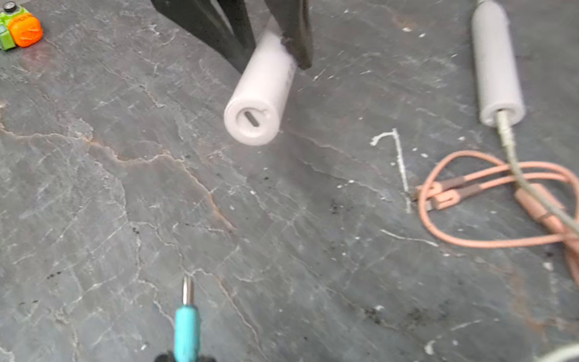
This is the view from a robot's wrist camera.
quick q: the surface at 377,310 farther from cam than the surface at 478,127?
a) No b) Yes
a) No
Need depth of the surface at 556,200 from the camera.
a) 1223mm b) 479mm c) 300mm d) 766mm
c) 300mm
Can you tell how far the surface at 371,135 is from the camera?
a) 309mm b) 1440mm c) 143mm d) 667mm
a) 309mm
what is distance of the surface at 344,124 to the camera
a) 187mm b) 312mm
b) 312mm
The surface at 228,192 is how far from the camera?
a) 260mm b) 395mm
a) 260mm
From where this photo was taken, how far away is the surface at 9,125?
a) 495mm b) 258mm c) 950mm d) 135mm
b) 258mm
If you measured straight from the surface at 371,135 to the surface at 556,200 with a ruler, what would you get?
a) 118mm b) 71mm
a) 118mm
